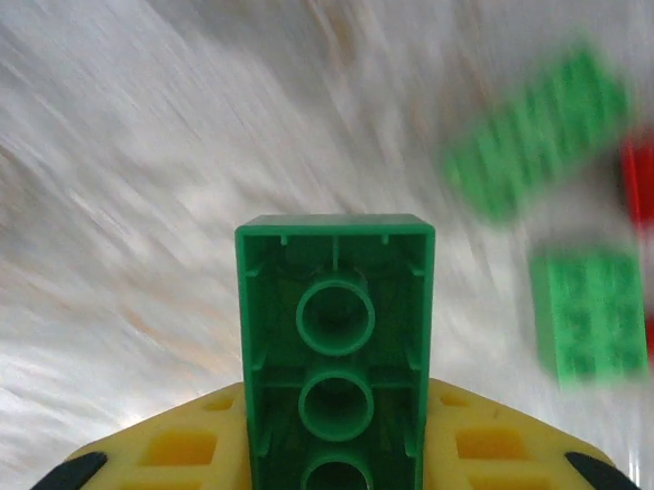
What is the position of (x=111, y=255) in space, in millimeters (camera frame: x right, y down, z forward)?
(-92, 4, 188)

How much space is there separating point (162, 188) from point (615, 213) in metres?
0.183

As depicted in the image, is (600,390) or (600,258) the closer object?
(600,258)

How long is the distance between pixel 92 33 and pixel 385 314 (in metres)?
0.179

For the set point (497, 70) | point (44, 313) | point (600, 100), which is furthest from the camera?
point (44, 313)

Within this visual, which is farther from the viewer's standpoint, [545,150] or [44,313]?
[44,313]

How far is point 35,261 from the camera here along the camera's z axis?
0.191m

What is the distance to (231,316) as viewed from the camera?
18.6 cm

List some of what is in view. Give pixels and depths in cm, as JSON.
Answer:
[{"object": "marble table", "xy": [138, 194], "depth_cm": 18.4}]

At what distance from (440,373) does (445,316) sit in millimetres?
24

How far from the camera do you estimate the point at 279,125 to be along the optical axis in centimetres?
17.7

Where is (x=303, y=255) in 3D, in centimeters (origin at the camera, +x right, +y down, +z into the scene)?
(-0.4, 0.2, 7.7)

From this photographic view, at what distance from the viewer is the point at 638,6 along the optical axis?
0.162 metres

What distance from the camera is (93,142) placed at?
7.24 inches

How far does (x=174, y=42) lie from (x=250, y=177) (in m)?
0.063

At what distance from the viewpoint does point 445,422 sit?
2.81 inches

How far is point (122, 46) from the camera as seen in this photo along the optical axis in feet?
0.587

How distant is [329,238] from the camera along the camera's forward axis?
7.4cm
